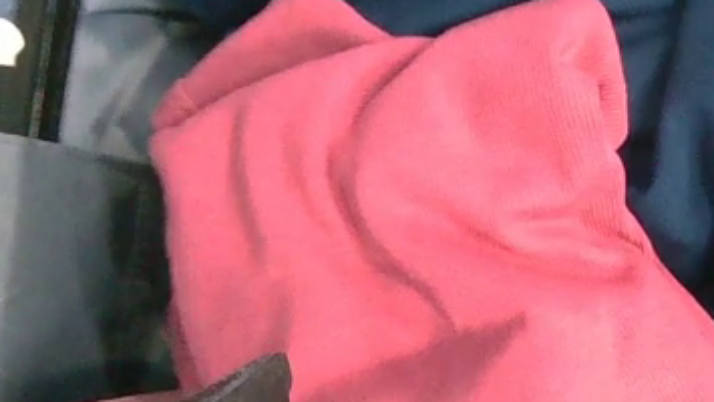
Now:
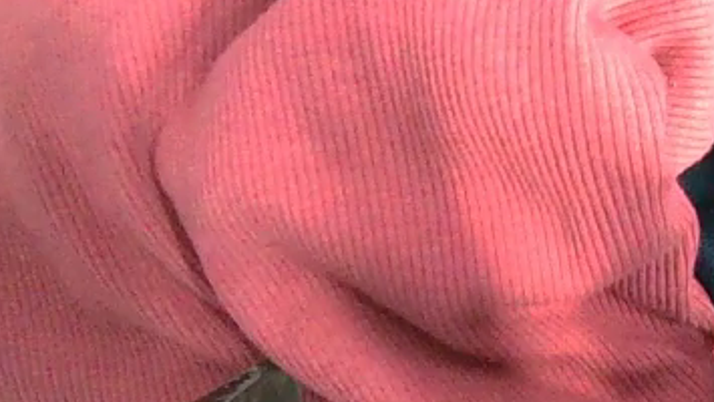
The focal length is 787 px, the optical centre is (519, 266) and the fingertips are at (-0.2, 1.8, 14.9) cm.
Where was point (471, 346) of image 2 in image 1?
[509, 243]
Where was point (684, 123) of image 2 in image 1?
[611, 123]
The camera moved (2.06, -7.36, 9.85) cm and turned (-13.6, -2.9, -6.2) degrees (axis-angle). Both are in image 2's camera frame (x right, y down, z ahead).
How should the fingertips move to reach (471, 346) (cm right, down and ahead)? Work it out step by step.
Match in image 1: (509, 243)
Lens distortion: small
With the camera's turn undone = (509, 243) rotated by (13.6, 2.9, 6.2) degrees = (562, 53)
Parallax in y = 53 - 346 = -293 px
Pixels from centre = 53 - 266 = -213 px
Depth = (focal length · move down - pixels from centre · move ahead) / parallax = (787 · (-7.36) - (-213) · 9.85) / (-293) = (-5792.32 - (-2098.05)) / (-293) = -3694.27 / (-293) = 12.6 cm
Right of the camera = (x - centre x) · depth / focal length = (471 - 519) · 12.6 / 787 = -0.8 cm
Down from the camera = (y - centre y) · depth / focal length = (346 - 266) · 12.6 / 787 = 1.3 cm
Offset = (right, down, depth) - fingertips = (-0.8, 1.3, 12.6) - (-0.2, 1.8, 14.9) = (-0.6, -0.5, -2.3) cm
Between the fingers? no
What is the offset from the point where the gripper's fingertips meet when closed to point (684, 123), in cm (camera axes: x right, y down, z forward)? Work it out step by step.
Match in image 1: (611, 123)
Lens distortion: small
With the camera's turn undone = (611, 123) rotated by (13.6, 2.9, 6.2) degrees = (687, -70)
Parallax in y = -70 - 123 = -193 px
Pixels from centre = -70 - 266 = -336 px
Depth = (focal length · move down - pixels from centre · move ahead) / parallax = (787 · (-7.36) - (-336) · 9.85) / (-193) = (-5792.32 - (-3309.6)) / (-193) = -2482.72 / (-193) = 12.9 cm
Right of the camera = (x - centre x) · depth / focal length = (684 - 519) · 12.9 / 787 = 2.7 cm
Down from the camera = (y - centre y) · depth / focal length = (123 - 266) · 12.9 / 787 = -2.3 cm
Offset = (right, down, depth) - fingertips = (2.7, -2.3, 12.9) - (-0.2, 1.8, 14.9) = (2.9, -4.1, -2.0) cm
Between the fingers? no
